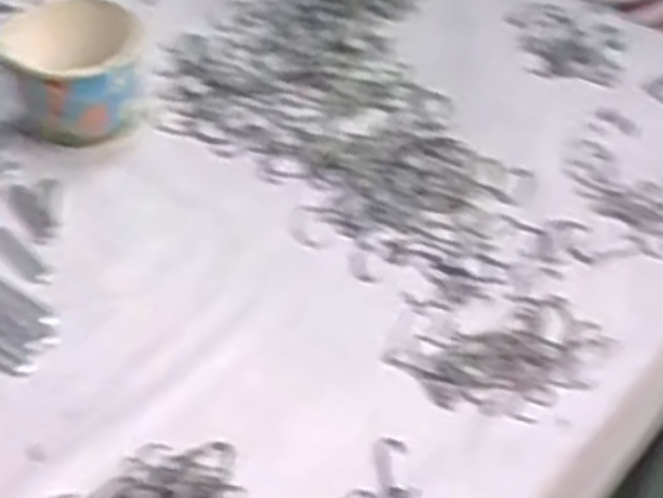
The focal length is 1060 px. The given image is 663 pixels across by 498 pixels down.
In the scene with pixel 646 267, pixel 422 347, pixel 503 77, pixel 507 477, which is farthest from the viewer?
pixel 503 77

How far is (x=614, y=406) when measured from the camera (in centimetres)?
58.9

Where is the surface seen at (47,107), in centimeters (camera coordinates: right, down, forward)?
(-19.4, -9.6, 70.7)

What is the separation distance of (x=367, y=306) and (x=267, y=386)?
0.085 metres

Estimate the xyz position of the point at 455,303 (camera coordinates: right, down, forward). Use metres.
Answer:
(0.075, 0.033, 0.643)

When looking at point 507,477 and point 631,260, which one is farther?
point 631,260

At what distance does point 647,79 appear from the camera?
0.804m

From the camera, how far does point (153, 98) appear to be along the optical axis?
29.83 inches

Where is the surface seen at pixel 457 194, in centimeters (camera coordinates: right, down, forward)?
(8.3, -3.6, 70.3)

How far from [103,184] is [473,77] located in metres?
0.282

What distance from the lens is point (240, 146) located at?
0.733 metres

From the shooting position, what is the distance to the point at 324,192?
2.308 ft

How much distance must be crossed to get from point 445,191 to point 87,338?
0.835 feet

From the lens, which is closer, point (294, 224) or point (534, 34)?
point (294, 224)

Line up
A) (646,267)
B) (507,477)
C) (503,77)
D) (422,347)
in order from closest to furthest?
(507,477) < (422,347) < (646,267) < (503,77)

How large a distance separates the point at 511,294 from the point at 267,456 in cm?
18.9

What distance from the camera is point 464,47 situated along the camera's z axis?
0.802m

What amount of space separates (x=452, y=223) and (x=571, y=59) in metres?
0.217

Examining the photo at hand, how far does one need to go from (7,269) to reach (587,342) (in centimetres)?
35.2

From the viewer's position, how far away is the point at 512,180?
2.354 feet

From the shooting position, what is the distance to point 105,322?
0.616 meters

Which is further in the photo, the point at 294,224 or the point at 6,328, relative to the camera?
the point at 294,224

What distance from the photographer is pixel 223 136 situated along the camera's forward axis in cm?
74.1
